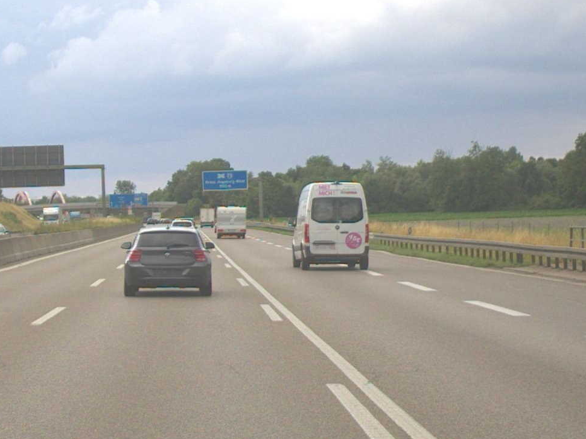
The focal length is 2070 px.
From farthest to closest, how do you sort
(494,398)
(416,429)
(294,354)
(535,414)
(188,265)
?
(188,265), (294,354), (494,398), (535,414), (416,429)

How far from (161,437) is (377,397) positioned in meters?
3.65

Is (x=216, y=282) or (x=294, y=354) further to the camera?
(x=216, y=282)

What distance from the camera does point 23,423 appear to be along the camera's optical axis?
15.5 meters

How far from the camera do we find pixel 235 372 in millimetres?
20822

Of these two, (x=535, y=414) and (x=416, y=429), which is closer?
(x=416, y=429)

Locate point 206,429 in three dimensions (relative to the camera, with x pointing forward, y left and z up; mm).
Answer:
(15170, 634, -1535)

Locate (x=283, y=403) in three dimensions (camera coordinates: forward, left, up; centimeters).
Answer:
(1743, 8, -154)

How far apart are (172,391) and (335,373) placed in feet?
8.59

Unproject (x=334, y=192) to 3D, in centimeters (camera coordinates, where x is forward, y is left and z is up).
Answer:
(6085, -120, 79)

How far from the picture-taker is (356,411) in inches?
656

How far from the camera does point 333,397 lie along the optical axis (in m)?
17.9

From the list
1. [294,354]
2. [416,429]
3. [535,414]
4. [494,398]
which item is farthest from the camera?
[294,354]

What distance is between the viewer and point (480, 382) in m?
19.7

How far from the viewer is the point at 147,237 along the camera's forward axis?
3969 cm

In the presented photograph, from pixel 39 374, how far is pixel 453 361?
4.86 meters

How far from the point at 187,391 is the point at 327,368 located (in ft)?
10.2

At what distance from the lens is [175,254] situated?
39.7 metres

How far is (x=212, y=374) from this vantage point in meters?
20.6

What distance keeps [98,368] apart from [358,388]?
3.48m

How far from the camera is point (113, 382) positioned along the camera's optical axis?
63.5 feet

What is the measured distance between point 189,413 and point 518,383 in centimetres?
436

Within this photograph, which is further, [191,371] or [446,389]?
[191,371]
